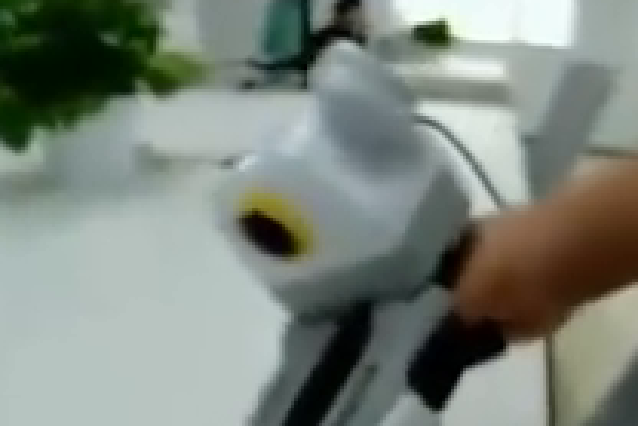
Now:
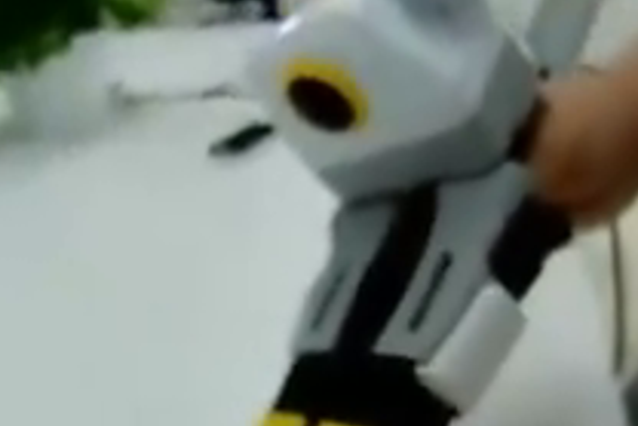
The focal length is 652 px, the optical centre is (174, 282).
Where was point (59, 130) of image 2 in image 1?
[87, 183]
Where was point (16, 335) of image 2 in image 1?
[25, 368]
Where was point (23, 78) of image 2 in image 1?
[57, 134]
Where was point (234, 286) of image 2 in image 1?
[219, 345]
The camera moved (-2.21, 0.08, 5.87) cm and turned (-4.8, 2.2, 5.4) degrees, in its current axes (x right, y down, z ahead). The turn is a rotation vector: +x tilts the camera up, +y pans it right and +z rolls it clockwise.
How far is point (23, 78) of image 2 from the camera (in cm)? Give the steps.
Match in image 1: (57, 134)
Lens distortion: too large to triangulate
Depth by eye ≈ 79.4 cm
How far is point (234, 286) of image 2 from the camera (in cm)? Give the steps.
Match in image 1: (219, 345)
Lens distortion: small
Without the rotation = (219, 345) rotated by (4.8, -2.2, -5.4) degrees = (197, 287)
Parallax in x = 197 - 234 = -37 px
Pixels from centre = 197 - 174 = 23 px
Depth = (focal length × move right - pixels from centre × move ahead) / parallax = (652 × (-2.21) - 23 × 5.87) / (-37) = (-1440.92 - 135.01) / (-37) = -1575.93 / (-37) = 42.6 cm
